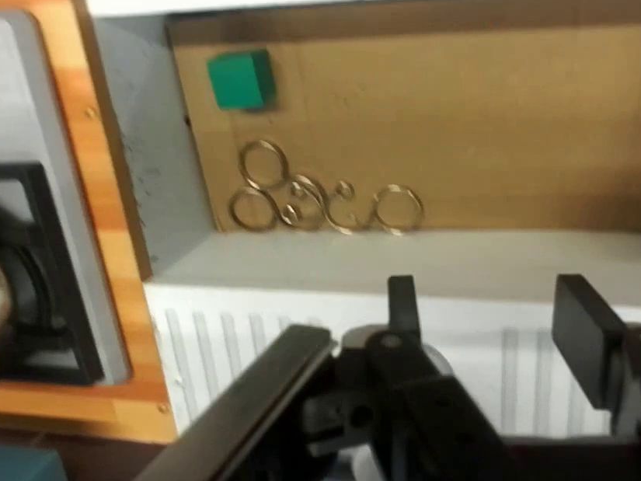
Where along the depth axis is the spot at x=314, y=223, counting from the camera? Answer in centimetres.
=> 43.1 centimetres.
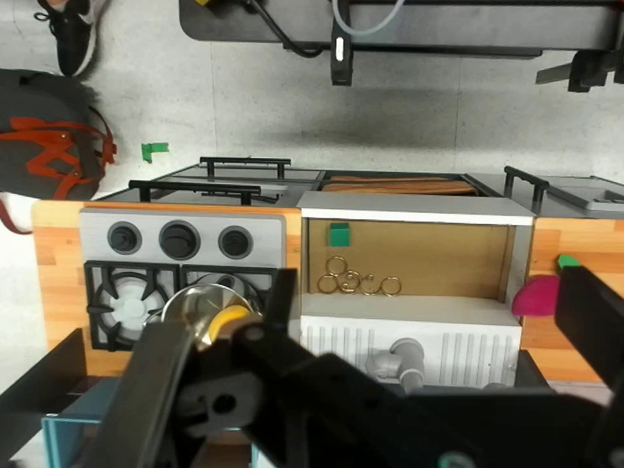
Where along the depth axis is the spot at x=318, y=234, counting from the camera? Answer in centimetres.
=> 79.0 centimetres.
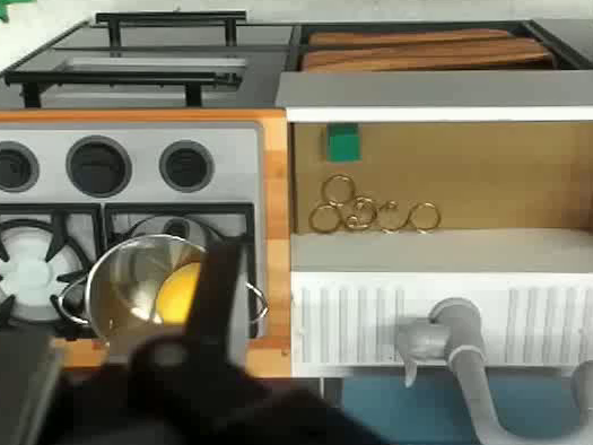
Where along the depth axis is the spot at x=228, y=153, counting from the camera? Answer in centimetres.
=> 75.9 centimetres.
